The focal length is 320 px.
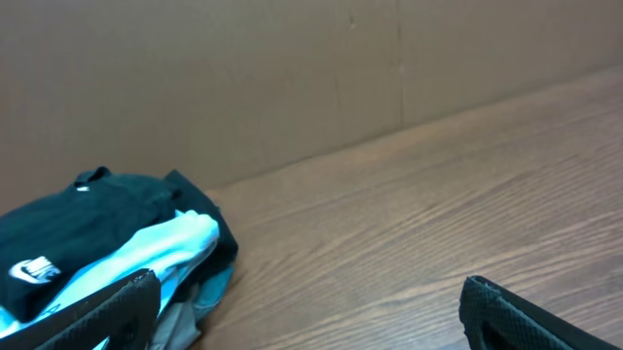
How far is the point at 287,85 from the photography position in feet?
1.938

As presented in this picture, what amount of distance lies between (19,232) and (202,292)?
0.646 feet

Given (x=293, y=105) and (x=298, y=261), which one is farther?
(x=293, y=105)

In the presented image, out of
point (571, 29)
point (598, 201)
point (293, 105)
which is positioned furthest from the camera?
point (571, 29)

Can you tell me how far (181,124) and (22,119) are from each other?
0.762ft

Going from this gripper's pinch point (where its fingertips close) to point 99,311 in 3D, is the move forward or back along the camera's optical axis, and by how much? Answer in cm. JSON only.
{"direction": "back", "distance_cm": 2.6}

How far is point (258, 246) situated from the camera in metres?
0.483

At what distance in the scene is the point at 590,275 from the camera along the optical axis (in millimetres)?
344

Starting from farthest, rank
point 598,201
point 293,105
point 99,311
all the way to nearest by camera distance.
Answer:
point 293,105, point 598,201, point 99,311

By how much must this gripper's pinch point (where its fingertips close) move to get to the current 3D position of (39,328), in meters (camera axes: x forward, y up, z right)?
(-0.035, 0.005, -0.051)

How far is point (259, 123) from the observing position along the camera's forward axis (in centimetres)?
61.1

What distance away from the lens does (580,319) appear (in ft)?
1.012

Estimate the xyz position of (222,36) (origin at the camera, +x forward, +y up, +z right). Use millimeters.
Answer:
(516, 229, -148)

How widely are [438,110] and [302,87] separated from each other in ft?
1.093

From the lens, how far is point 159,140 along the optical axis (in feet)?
1.874

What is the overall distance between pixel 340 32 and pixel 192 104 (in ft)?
0.968

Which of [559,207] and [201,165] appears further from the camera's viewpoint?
[201,165]

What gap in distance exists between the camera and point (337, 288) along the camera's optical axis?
393mm

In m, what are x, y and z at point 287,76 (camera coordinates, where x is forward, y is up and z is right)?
(0.582, 0.184, -0.046)

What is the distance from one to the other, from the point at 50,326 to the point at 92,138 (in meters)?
0.583

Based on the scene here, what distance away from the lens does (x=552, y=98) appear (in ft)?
2.316

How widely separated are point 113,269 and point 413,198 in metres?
0.412

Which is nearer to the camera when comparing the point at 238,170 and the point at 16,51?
the point at 16,51

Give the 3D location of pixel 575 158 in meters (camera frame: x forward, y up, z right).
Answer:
(0.515, 0.028, 0.433)

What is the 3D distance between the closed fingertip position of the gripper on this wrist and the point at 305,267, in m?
0.347

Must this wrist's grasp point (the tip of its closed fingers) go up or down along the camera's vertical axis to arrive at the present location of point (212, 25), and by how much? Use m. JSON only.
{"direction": "up", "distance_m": 0.275}

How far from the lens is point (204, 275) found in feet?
1.294
